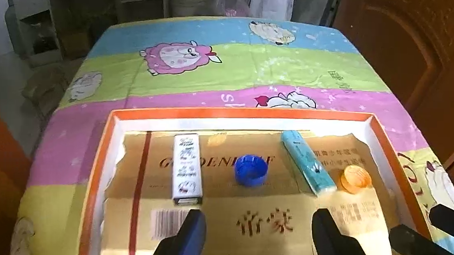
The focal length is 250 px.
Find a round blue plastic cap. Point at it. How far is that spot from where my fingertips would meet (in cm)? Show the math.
Where the fingertips would meet: at (260, 215), depth ≈ 13.1 cm
Round blue plastic cap: at (251, 169), depth ≈ 23.0 cm
Ahead = object depth − fingertip depth = 23.0 − 13.1 = 9.9 cm
Right of the fingertips ≈ -0.9 cm
Down from the fingertips ≈ -1.7 cm
Straight-line distance = √(ahead² + right² + down²) = √(9.9² + (-0.9)² + (-1.7)²) = 10.1 cm
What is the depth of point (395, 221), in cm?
22.8
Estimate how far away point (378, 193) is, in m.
0.246
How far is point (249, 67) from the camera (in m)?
0.366
